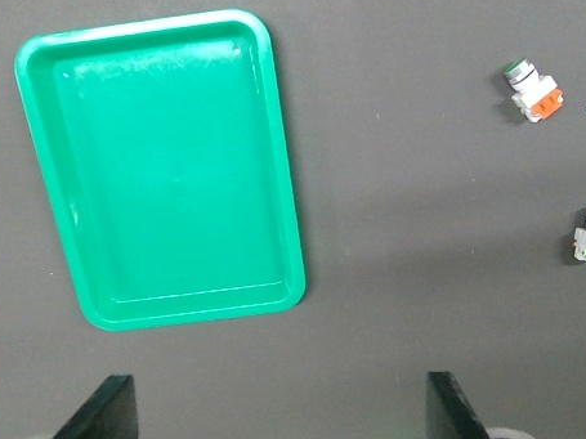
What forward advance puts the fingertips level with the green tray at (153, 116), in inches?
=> 15.5 in
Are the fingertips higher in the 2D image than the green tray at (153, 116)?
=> no
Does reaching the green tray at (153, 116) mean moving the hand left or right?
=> left
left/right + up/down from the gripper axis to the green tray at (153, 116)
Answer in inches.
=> 6.5 in to the left, then 5.5 in up
